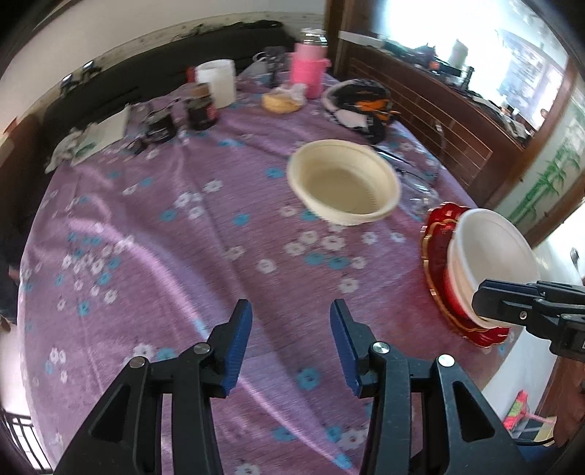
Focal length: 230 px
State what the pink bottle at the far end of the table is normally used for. It is normally used for holding and carrying drinks.
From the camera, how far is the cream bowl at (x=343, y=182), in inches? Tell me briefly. Maybe 12.5 in.
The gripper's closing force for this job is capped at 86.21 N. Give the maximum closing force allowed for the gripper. 86.21 N
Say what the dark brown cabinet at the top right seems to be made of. It seems to be made of wood.
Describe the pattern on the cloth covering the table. It has scattered small floral or leaf-like motifs in pale and blue tones on a purple background.
